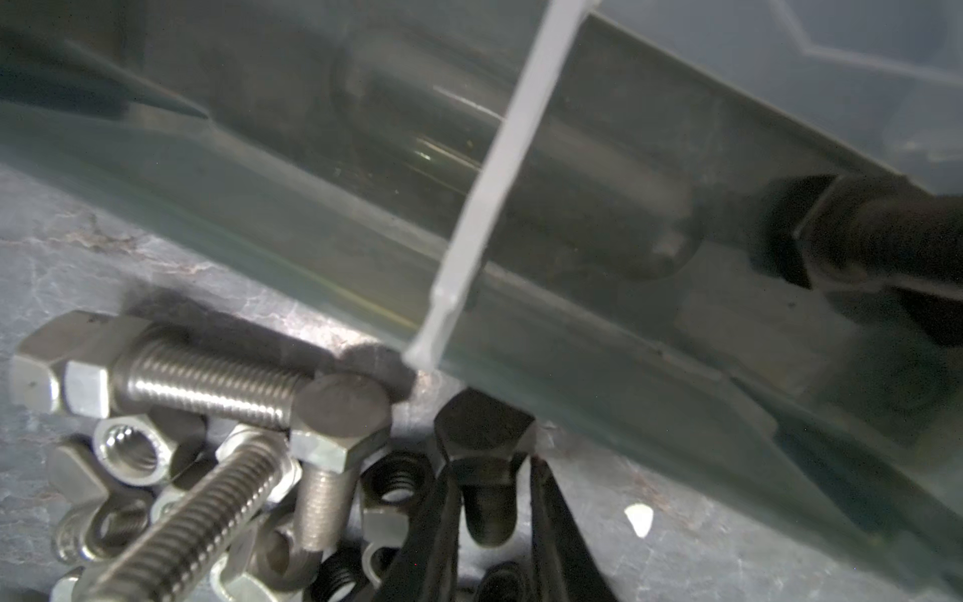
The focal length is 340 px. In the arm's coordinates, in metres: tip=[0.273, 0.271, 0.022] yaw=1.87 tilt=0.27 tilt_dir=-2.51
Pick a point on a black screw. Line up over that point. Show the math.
Black screw: at (485, 438)
Where the gripper would land: (490, 484)
Offset right in the image ≈ 0.000 m
Offset up in the image ≈ 0.016 m
Image right, in the arm's axes = (cos(yaw), sin(yaw)) = (cos(1.87), sin(1.87)) = (-0.295, 0.956)
Image up, in the arm's axes = (-sin(yaw), cos(yaw)) = (-0.956, -0.295)
Move = offset right × image right + offset up × image up = 0.000 × (-0.295, 0.956) + 0.016 × (-0.956, -0.295) = (-0.015, -0.005) m
Goal = tip + move = (0.273, 0.271) + (-0.015, -0.005) = (0.258, 0.266) m
Distance to move = √((-0.015)² + (-0.005)²) = 0.016 m
Already lined up (within 0.02 m)? 0.016 < 0.02, so yes
